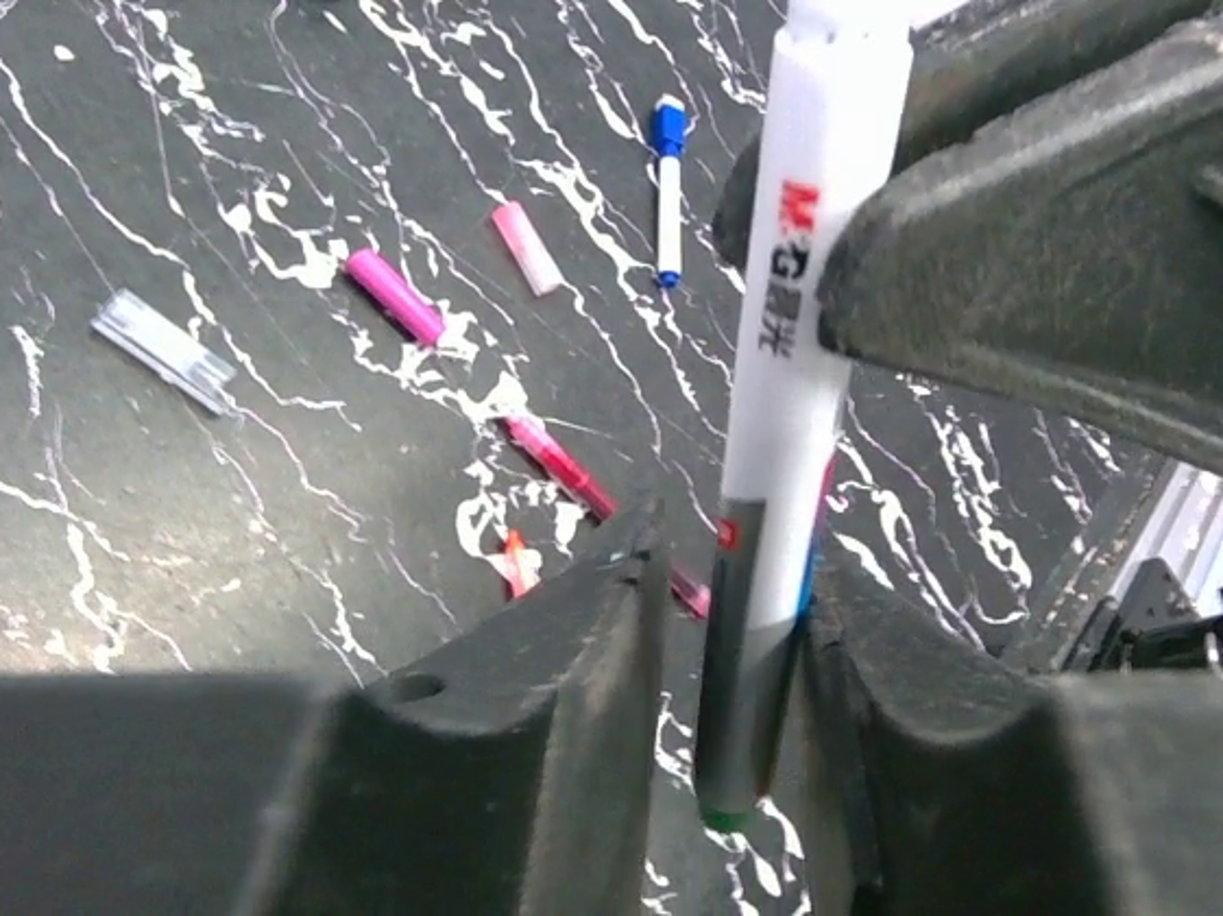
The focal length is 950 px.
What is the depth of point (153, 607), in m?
0.265
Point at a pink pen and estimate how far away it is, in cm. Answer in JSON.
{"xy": [369, 271], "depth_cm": 33.9}
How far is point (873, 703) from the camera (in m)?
0.070
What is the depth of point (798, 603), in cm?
10.1
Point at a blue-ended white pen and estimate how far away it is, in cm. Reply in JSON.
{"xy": [672, 118], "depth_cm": 47.5}
